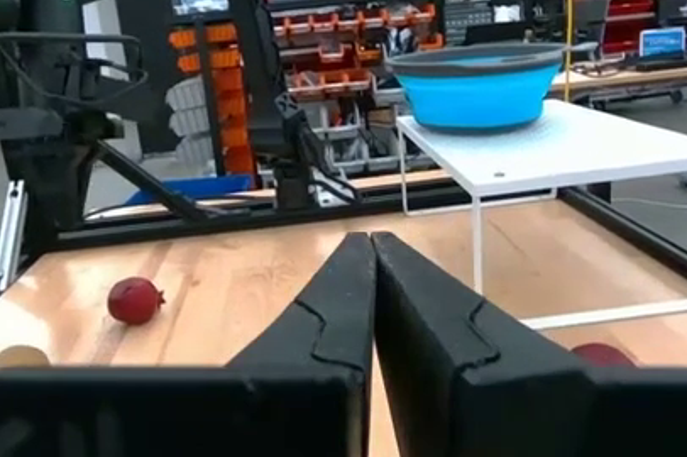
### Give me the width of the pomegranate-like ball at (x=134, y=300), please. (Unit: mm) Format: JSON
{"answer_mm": 48}

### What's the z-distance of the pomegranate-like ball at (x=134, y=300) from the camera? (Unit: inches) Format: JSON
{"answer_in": 20.9}

